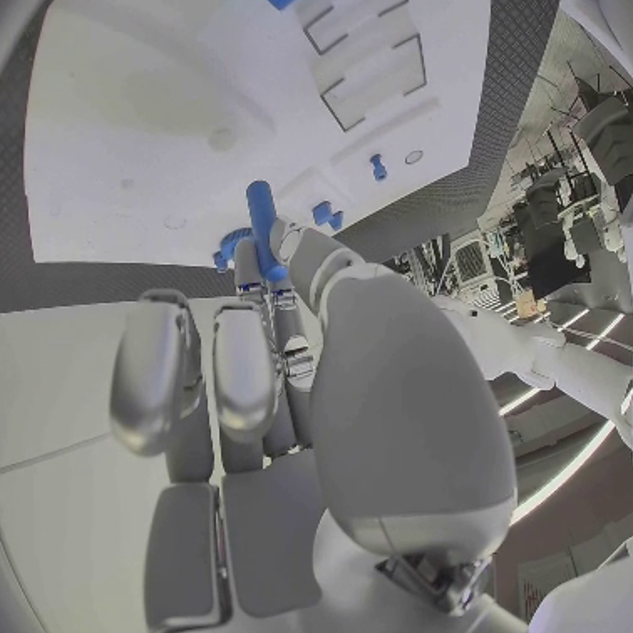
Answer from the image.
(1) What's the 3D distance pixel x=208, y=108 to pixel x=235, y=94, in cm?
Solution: 1.8 cm or so.
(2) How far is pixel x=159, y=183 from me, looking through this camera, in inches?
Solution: Its depth is about 5.7 in.
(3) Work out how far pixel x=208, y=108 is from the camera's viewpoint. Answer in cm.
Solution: Pixel x=208, y=108 sits about 10.9 cm away.
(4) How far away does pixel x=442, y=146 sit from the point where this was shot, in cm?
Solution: The camera is 20.7 cm from pixel x=442, y=146.
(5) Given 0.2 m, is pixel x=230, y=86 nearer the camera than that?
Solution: Yes
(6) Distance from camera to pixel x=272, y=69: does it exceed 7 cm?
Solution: Yes
